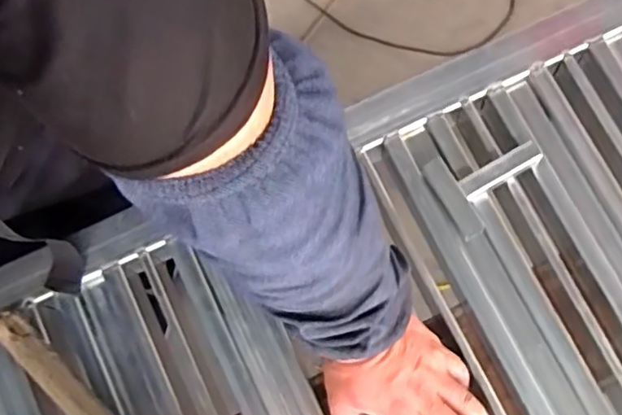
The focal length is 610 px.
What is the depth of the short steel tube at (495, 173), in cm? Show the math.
Opposite edges: (464, 195), (540, 149)
Physical size ≈ 8.7 cm
Size in the image = √((540 - 464)² + (195 - 149)²) = 89 px
Distance = focal length × physical size / size in the image = 610 × 8.7 / 89 = 59.6 cm
